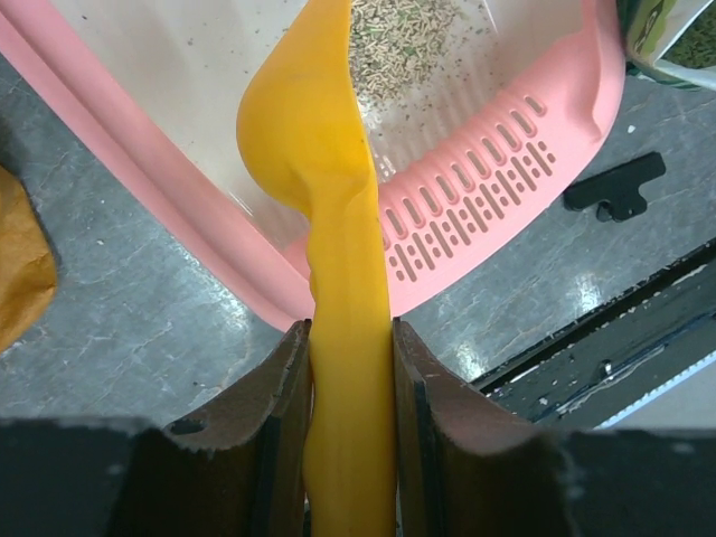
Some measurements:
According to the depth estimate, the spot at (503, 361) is 45.4 centimetres from the camera.
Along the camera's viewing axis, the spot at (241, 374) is 38.0 centimetres out.
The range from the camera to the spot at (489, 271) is 41.7 centimetres.
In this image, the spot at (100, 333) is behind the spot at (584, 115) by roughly 5.5 centimetres.
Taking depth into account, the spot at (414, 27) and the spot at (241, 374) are 28.5 centimetres apart.
